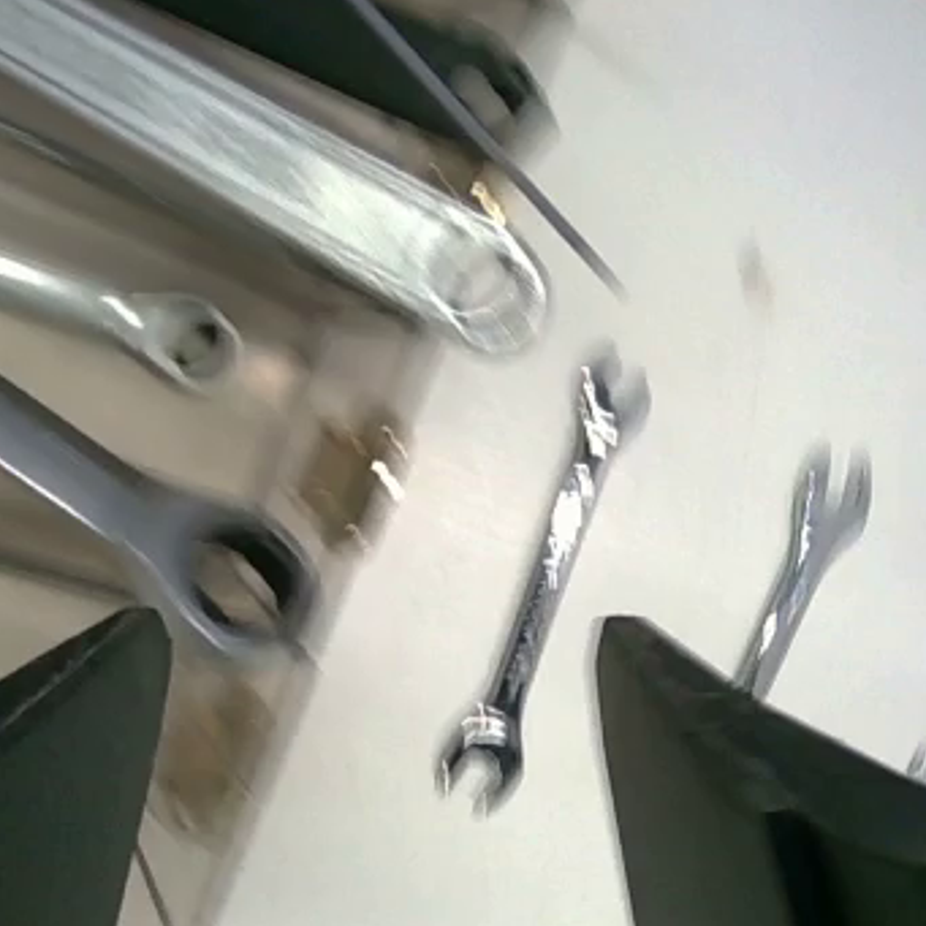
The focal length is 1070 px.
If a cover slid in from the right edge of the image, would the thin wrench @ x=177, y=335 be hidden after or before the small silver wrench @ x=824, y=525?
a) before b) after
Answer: b
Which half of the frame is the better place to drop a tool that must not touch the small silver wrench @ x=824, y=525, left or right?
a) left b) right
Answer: a
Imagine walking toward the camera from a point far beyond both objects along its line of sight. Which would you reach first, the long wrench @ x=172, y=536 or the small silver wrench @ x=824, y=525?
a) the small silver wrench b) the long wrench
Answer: a
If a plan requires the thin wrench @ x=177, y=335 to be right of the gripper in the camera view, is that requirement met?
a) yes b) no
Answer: b
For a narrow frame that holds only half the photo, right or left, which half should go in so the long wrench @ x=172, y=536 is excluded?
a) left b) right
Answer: b
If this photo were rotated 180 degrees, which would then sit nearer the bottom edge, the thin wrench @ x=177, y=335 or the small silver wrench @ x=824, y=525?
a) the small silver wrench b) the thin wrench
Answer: b
